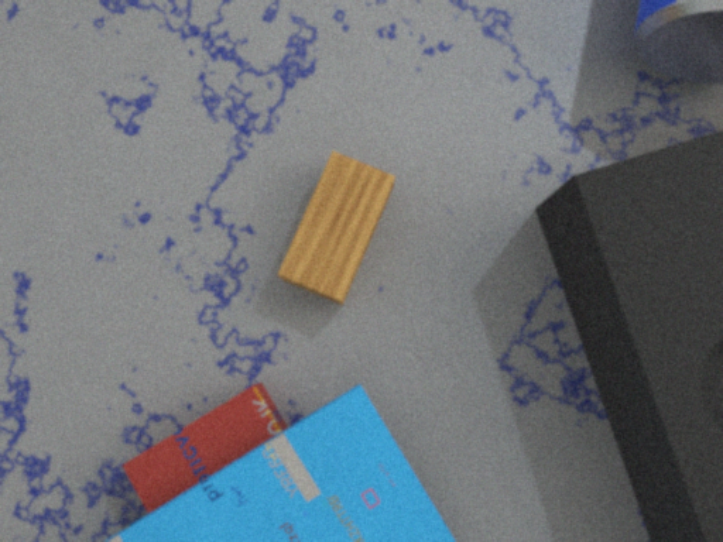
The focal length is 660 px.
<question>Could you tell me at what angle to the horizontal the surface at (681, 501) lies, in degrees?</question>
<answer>90</answer>
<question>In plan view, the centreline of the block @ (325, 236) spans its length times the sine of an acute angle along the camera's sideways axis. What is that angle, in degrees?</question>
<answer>24</answer>
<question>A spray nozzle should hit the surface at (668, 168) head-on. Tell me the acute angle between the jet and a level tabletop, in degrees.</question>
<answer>90</answer>
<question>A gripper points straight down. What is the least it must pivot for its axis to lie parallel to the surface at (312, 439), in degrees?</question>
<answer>77</answer>
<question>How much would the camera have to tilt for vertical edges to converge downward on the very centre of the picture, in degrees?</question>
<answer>7</answer>
